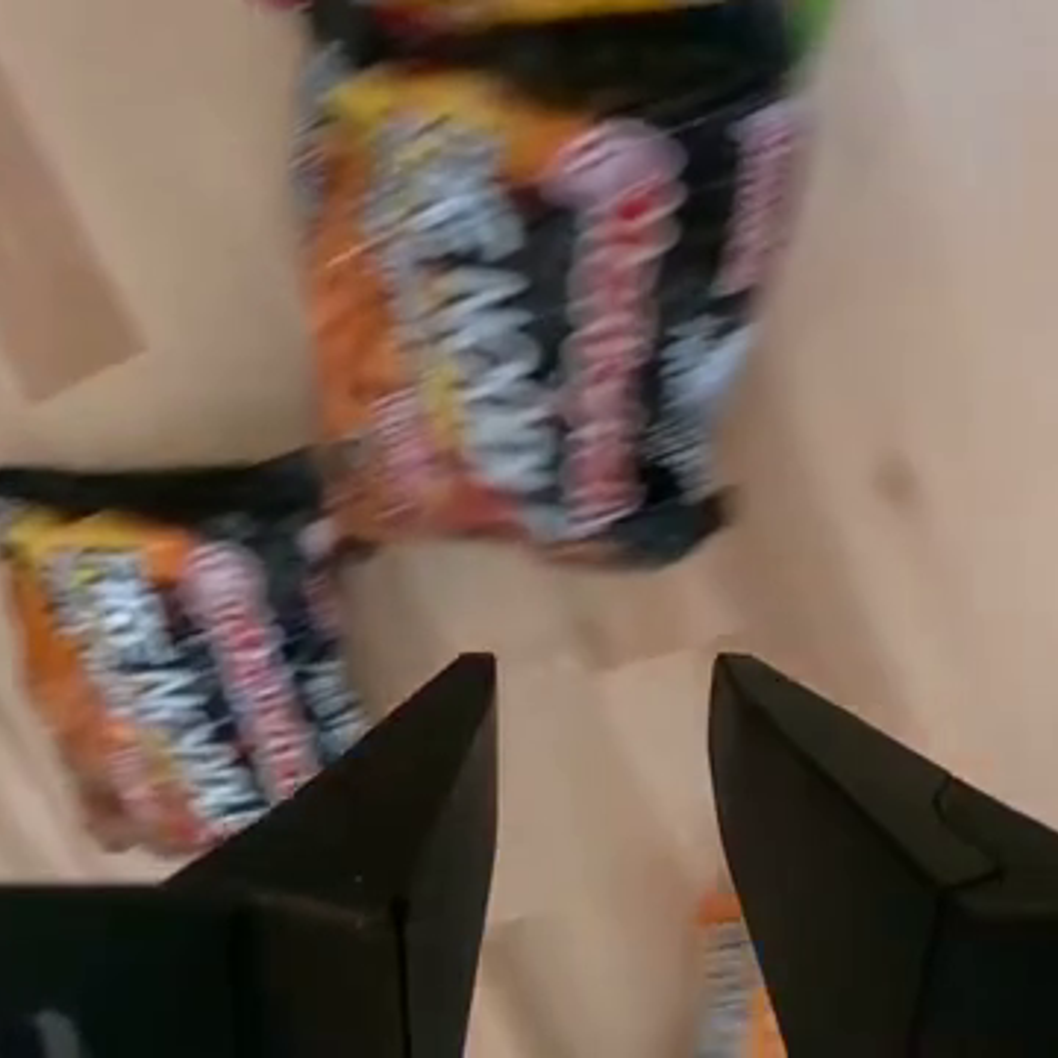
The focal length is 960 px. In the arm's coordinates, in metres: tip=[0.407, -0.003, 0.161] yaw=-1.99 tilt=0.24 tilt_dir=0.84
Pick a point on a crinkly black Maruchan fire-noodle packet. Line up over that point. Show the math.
Crinkly black Maruchan fire-noodle packet: pixel (168, 562)
Where the gripper would land: (676, 473)
Gap right in the picture: about -0.140 m
Gap up in the picture: about -0.034 m
Picture right, in the arm's axes = (cos(yaw), sin(yaw)) = (cos(-1.99), sin(-1.99)) = (-0.407, -0.913)
Picture up, in the arm's axes = (-sin(yaw), cos(yaw)) = (0.913, -0.407)
Move = gap right * picture right + gap up * picture up = -0.140 * (-0.407, -0.913) + (-0.034) * (0.913, -0.407) = (0.026, 0.142) m
New position = tip + move = (0.407, -0.003) + (0.026, 0.142) = (0.433, 0.139) m
Length of the move = sqrt(0.026^2 + 0.142^2) = 0.144 m
Already lined up (within 0.02 m)? 0.144 >= 0.02, so no
